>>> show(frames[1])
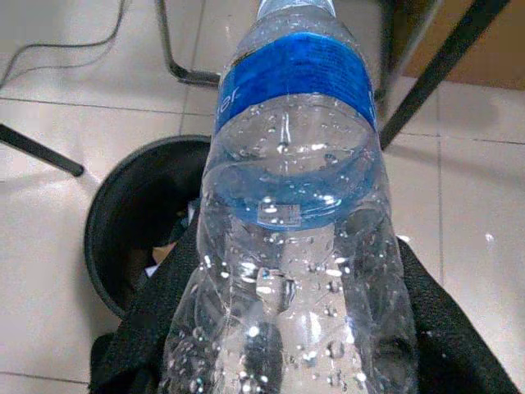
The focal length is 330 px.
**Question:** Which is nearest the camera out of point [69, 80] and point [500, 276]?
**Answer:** The closer one is point [500, 276].

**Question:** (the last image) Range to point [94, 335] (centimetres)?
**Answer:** It's roughly 64.4 centimeters from the lens.

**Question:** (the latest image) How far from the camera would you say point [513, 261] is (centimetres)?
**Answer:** The depth is 65.8 centimeters.

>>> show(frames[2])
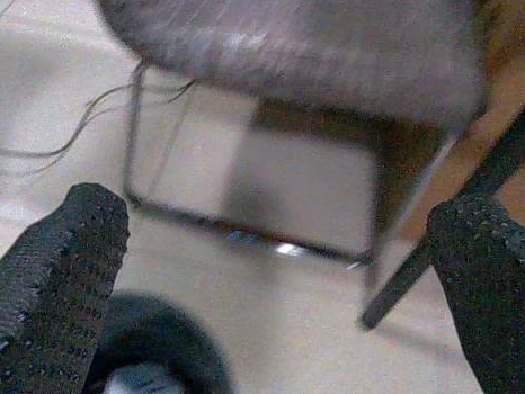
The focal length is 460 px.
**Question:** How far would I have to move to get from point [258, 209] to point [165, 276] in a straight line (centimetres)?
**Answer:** ~22.1 centimeters

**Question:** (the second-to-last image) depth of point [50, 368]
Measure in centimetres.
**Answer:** Close to 63.3 centimeters.

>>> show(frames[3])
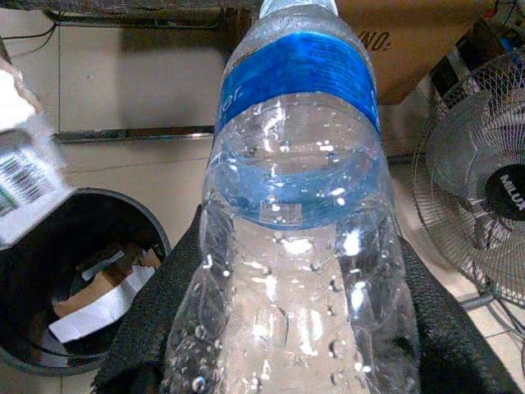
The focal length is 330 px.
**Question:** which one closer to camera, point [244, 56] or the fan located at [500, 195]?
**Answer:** Point [244, 56] sits closer.

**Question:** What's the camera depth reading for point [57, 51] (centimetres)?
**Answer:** 88.2 centimeters.

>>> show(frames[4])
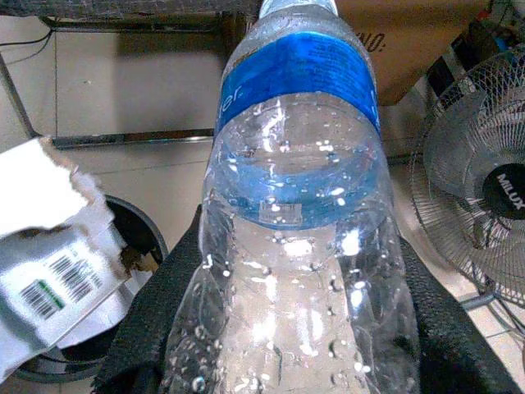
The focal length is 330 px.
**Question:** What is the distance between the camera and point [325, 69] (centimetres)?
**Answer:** Depth: 8.6 centimeters.

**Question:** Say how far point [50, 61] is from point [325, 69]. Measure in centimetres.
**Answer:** My estimate is 103.0 centimeters.

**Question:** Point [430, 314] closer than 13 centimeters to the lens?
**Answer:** yes

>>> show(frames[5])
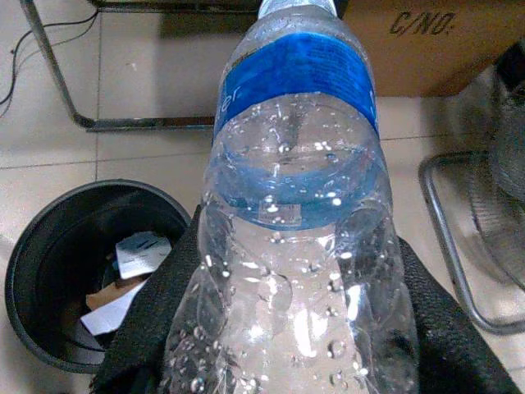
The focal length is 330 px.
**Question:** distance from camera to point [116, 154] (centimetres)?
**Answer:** Point [116, 154] sits about 78.0 centimeters away.

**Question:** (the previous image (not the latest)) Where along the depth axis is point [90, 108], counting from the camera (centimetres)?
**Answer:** Depth: 85.4 centimeters.

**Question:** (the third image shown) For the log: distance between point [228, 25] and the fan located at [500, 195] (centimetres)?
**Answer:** Around 78.3 centimeters, point to point.

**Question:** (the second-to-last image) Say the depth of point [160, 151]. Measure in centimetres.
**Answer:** I'd estimate 84.5 centimeters.

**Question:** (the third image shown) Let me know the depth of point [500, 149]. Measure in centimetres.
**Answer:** Looks like 61.7 centimeters.

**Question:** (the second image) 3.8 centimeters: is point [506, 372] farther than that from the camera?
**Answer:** yes

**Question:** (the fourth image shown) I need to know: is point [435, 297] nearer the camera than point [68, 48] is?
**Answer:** yes

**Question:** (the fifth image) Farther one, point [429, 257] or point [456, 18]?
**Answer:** Point [429, 257] lies farther out.

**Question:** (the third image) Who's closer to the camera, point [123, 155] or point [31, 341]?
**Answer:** I'd say point [31, 341].

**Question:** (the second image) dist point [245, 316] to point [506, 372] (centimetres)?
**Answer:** Approximately 73.1 centimeters.

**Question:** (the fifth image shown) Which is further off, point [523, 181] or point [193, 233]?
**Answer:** That would be point [523, 181].

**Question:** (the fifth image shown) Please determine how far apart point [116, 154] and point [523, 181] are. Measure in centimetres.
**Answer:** Around 84.1 centimeters, point to point.

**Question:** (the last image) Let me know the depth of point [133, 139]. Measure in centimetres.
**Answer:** Its depth is about 79.6 centimeters.

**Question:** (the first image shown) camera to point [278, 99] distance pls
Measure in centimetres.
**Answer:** Roughly 8.6 centimeters.

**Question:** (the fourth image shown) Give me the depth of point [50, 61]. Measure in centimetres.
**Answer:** Around 87.7 centimeters.

